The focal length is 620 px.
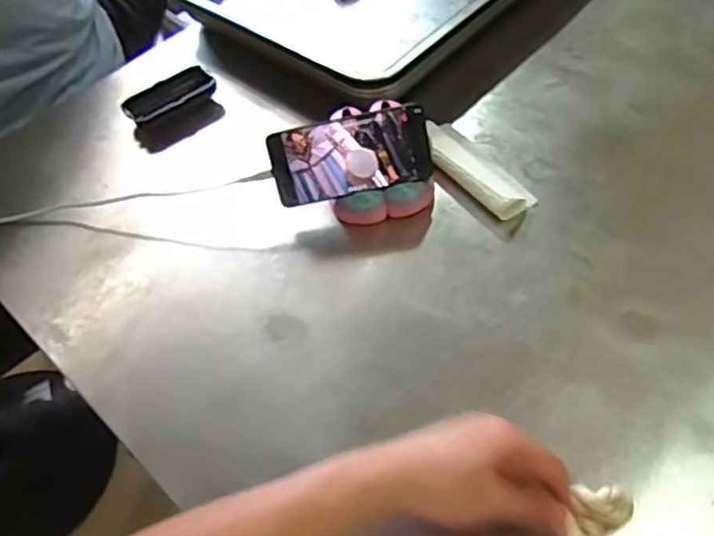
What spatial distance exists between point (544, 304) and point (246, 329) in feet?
0.919

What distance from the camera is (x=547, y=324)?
551mm

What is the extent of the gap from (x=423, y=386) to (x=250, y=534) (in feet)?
0.731

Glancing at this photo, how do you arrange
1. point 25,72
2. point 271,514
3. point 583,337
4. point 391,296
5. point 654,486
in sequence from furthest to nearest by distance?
point 25,72
point 391,296
point 583,337
point 654,486
point 271,514

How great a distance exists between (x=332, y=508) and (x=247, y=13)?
70.3 centimetres

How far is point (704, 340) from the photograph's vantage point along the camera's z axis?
0.521m

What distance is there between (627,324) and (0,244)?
25.61 inches

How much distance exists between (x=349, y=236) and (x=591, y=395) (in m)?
0.289

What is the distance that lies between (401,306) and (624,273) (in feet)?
0.699

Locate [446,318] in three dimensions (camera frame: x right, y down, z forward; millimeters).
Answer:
(84, 49, 576)

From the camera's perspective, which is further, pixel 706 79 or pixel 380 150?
pixel 706 79

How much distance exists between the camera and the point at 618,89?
723mm

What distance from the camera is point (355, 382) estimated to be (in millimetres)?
549

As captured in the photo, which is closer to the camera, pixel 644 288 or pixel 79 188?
pixel 644 288

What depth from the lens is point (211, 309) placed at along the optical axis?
0.611m

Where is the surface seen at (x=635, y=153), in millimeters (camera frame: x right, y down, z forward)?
(298, -120, 662)

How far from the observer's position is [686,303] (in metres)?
0.546

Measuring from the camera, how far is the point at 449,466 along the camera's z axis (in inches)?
14.99

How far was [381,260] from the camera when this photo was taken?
62.9 cm

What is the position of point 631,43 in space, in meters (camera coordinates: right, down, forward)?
(0.333, -0.267, 0.764)

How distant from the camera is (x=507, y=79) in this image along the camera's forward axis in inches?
30.44

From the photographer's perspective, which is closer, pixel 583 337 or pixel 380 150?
pixel 583 337

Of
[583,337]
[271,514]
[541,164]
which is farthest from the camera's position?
[541,164]
